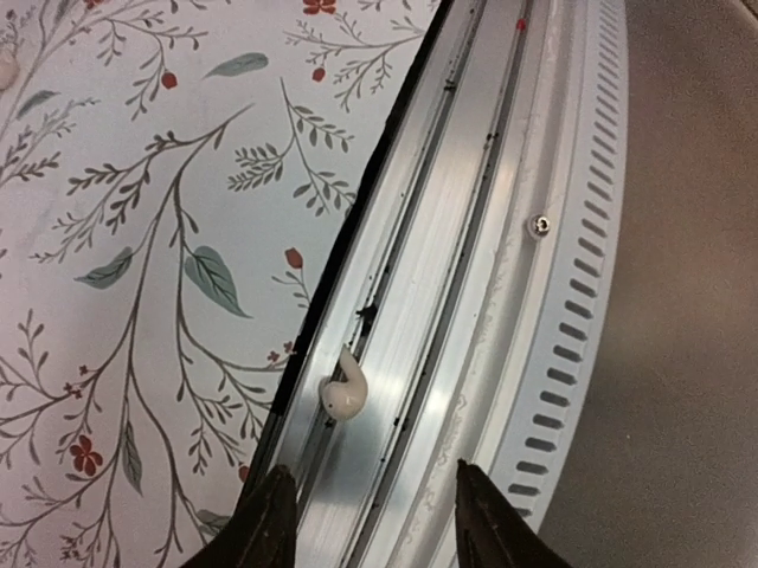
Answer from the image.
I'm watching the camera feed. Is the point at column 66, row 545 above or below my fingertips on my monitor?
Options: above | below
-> below
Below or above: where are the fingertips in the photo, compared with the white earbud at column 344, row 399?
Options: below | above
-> below
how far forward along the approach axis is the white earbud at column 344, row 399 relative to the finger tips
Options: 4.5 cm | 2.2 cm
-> 4.5 cm
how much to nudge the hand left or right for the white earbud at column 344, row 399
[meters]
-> 0.012 m to the left
